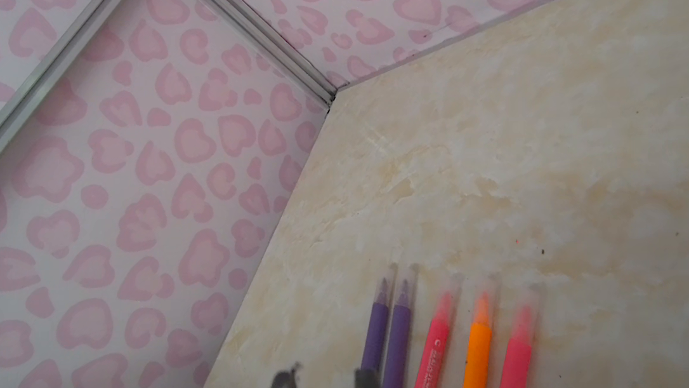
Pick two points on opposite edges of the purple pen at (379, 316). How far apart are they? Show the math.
Real size ≈ 9.7 cm
Edges: (369, 369), (389, 267)
Size in pixels = sqrt((389 - 369)^2 + (369 - 267)^2) = 104 px
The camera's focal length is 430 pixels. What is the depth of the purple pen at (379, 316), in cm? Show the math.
Depth = focal length * real size / size in pixels = 430 * 9.7 / 104 = 40.1 cm
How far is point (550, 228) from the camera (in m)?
0.333
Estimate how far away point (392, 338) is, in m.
0.378
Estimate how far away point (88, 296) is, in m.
0.620
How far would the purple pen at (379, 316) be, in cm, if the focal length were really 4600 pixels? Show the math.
Depth = focal length * real size / size in pixels = 4600 * 9.7 / 104 = 429.0 cm
